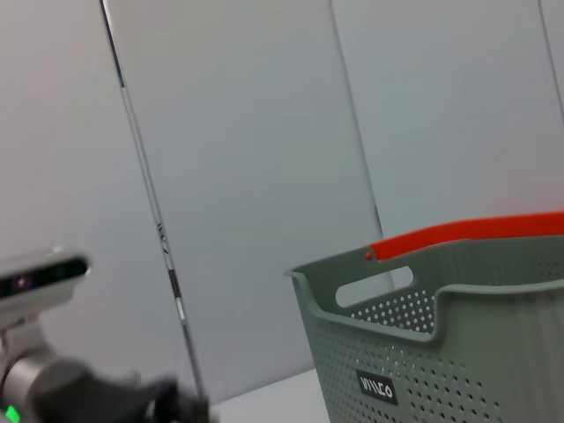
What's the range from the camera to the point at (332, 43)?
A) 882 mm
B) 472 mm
A)
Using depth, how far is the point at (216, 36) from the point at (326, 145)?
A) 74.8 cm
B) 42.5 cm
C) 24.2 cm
C)
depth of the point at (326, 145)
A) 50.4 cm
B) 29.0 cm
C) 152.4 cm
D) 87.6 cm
D)
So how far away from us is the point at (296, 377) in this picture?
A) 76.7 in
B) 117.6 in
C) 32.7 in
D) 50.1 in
C)
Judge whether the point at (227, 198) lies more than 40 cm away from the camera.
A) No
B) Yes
B)
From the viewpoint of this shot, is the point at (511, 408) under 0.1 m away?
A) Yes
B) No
B)
